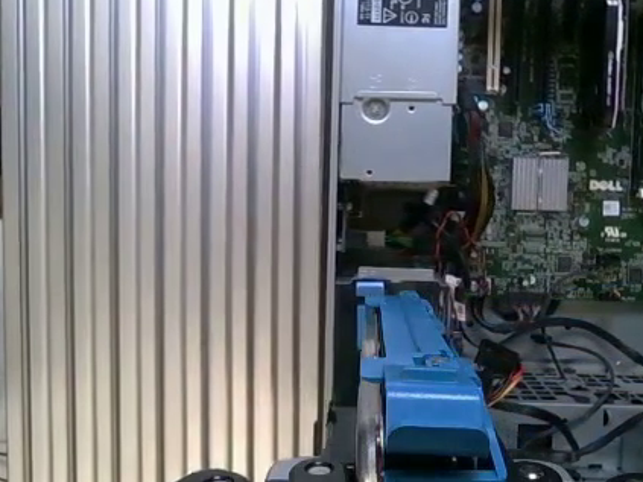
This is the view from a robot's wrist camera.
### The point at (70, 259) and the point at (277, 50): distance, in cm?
About 25.8 cm.

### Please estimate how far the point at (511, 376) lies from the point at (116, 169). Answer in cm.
About 37.9 cm.

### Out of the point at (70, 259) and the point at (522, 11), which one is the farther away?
The point at (70, 259).

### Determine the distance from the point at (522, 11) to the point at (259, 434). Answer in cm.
About 41.9 cm.

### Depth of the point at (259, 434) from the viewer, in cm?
About 53.3 cm.

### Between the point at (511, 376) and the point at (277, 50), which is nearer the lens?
The point at (511, 376).

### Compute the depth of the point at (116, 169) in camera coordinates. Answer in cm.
About 53.7 cm.

